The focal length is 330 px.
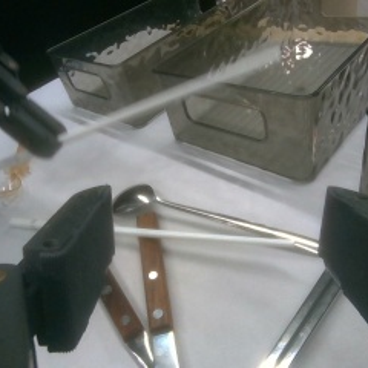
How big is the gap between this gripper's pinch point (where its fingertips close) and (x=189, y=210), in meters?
0.151

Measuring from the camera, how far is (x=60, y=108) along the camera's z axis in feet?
1.545

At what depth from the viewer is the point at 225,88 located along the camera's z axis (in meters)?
0.246

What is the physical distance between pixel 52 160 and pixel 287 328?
297 mm

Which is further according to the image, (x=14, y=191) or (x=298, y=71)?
(x=298, y=71)

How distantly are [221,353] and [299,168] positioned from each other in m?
0.143

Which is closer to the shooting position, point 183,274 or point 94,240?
point 94,240

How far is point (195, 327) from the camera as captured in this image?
0.195m

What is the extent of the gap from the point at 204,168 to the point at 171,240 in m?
0.083

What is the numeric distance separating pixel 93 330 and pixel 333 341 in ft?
0.459

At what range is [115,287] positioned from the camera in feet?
0.710

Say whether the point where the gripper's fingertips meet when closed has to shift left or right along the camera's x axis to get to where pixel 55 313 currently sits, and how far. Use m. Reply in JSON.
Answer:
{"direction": "left", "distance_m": 0.035}

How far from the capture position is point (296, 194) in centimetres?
25.4

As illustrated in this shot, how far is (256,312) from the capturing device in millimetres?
193

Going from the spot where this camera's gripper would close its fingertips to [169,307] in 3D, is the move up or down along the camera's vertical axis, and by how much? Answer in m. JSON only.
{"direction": "down", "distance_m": 0.067}

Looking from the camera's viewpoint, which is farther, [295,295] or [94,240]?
[295,295]

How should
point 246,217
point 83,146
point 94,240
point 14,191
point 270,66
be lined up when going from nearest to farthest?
point 94,240, point 246,217, point 14,191, point 83,146, point 270,66

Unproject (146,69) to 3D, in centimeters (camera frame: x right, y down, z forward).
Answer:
(-4.0, -12.2, 35.6)

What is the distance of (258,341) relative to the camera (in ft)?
0.595

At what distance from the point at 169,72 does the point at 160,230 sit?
0.442ft

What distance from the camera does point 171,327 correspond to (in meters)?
0.189

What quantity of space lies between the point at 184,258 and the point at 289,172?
4.14 inches

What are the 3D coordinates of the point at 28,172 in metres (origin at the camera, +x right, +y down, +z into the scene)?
(-0.170, -0.013, 0.365)

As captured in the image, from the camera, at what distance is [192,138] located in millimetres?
324

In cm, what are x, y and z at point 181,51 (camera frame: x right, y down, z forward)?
(-0.2, -12.6, 31.7)

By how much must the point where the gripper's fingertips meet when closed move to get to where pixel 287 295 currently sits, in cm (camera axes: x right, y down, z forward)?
(5.2, 5.9, 8.4)

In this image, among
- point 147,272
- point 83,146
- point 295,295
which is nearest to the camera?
point 295,295
